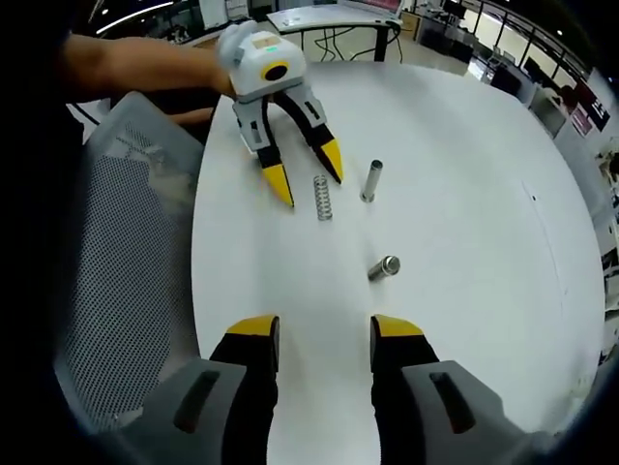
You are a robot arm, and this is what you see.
point column 472, row 132 or point column 432, row 295 farther away: point column 472, row 132
dist point column 273, row 129 to point column 432, row 295: 312 mm
range to point column 361, row 246: 207 mm
point column 273, row 129/point column 461, row 258 closer to camera: point column 461, row 258
point column 267, row 164 depth estimate: 200 mm
